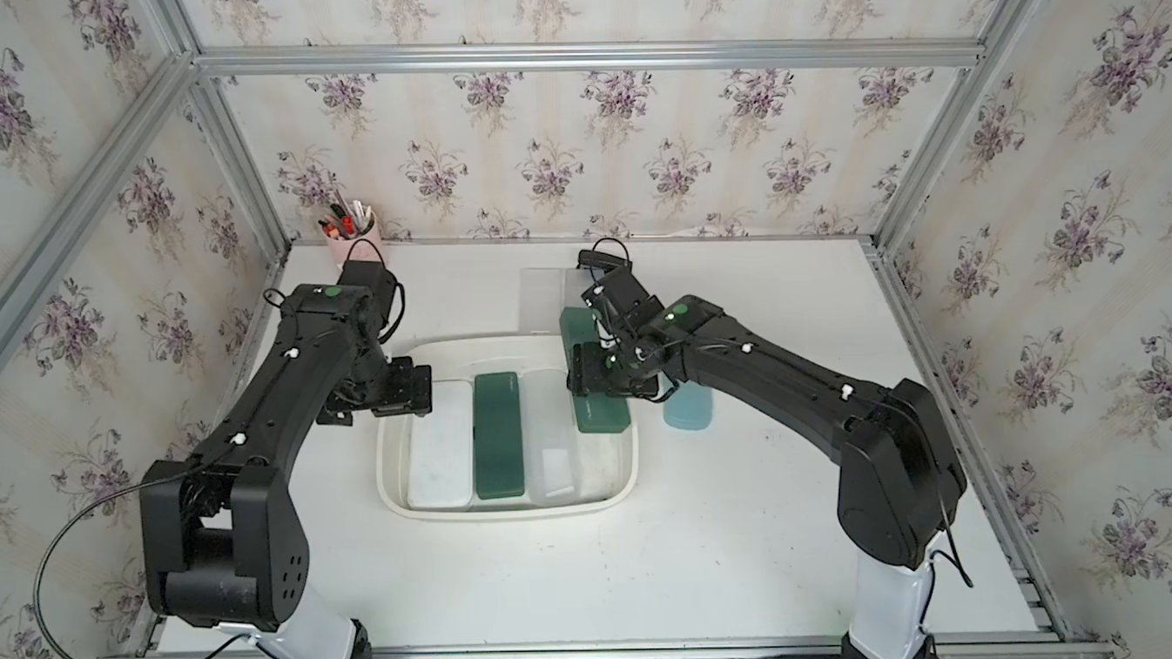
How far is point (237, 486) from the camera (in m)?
0.44
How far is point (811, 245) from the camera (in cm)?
126.2
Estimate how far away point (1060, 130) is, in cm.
86.4
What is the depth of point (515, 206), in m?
1.22
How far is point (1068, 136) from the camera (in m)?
0.85
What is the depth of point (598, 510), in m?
0.84
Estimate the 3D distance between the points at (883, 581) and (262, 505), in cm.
52.2
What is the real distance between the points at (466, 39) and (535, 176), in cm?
27.5
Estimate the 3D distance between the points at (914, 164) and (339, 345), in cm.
104.7
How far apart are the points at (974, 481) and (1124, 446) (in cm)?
21.2
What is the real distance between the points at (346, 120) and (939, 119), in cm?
99.4
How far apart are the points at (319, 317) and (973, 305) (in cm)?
101.6
